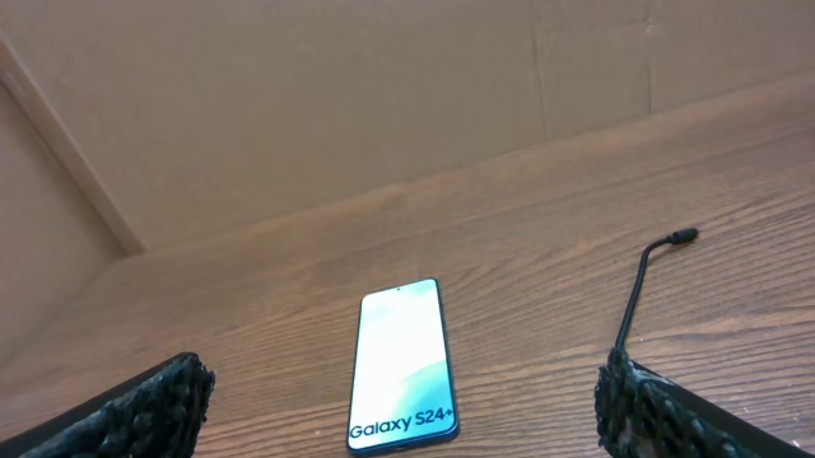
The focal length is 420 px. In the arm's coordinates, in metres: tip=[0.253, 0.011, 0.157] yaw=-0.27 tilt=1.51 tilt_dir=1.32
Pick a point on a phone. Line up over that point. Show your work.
Phone: pixel (403, 415)
Spot straight below the gripper: below the image
Offset right in the image ≈ -0.047 m
Offset up in the image ≈ 0.108 m
Image right, in the arm's axes = (cos(yaw), sin(yaw)) = (cos(-0.27), sin(-0.27)) = (0.964, -0.267)
Image up, in the arm's axes = (-sin(yaw), cos(yaw)) = (0.267, 0.964)
Move = offset right · image right + offset up · image up = -0.047 · (0.964, -0.267) + 0.108 · (0.267, 0.964) = (-0.016, 0.117) m
Target = tip + move = (0.253, 0.011) + (-0.016, 0.117) = (0.237, 0.128) m
Distance to move = √((-0.016)² + 0.117²) = 0.118 m
Lined up before the move (within 0.02 m)? 0.118 ≥ 0.02, so no
